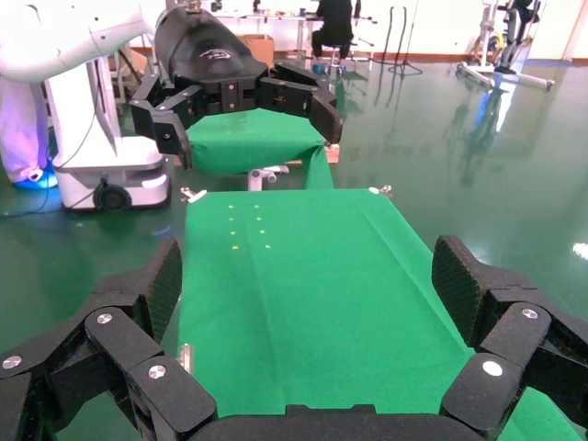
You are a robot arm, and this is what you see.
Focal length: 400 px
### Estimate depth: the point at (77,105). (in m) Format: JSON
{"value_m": 1.546}

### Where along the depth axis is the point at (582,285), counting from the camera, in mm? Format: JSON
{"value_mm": 1635}

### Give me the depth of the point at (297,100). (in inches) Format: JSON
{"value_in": 11.9}

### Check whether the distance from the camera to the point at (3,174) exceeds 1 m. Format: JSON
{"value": true}

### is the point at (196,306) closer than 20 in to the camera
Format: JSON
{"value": false}

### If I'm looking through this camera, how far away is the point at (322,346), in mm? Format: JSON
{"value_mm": 660}

